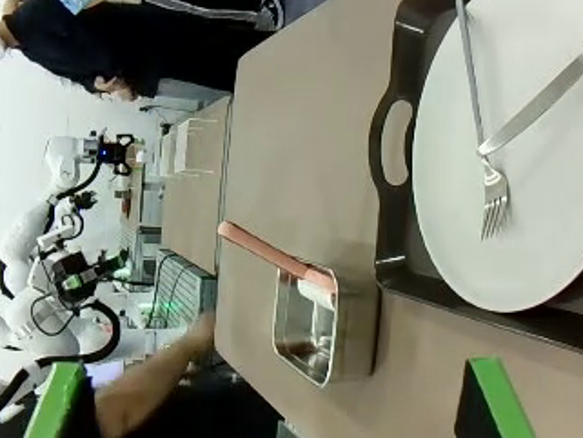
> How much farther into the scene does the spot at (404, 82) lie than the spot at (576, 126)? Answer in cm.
22.5 cm more distance.
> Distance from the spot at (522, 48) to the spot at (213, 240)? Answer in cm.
Approximately 181.1 cm.
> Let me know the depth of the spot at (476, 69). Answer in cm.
That's 52.3 cm.
